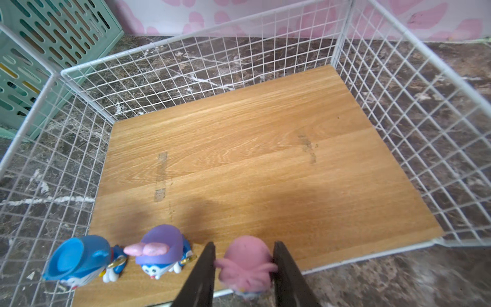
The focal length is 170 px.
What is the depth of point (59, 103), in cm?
27.3
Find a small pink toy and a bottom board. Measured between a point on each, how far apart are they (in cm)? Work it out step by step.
Small pink toy: at (246, 264), depth: about 8.9 cm
Bottom board: at (270, 160), depth: about 16.9 cm
Gap across the image: about 5.4 cm
Depth gap = 16.9 - 8.9 = 8.0 cm
Straight-line distance = sqrt(gap across the image^2 + depth gap^2) = sqrt(5.4^2 + 8.0^2) = 9.7 cm
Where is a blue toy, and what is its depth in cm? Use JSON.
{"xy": [84, 258], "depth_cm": 11.1}
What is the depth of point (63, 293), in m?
0.154
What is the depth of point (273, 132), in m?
0.183
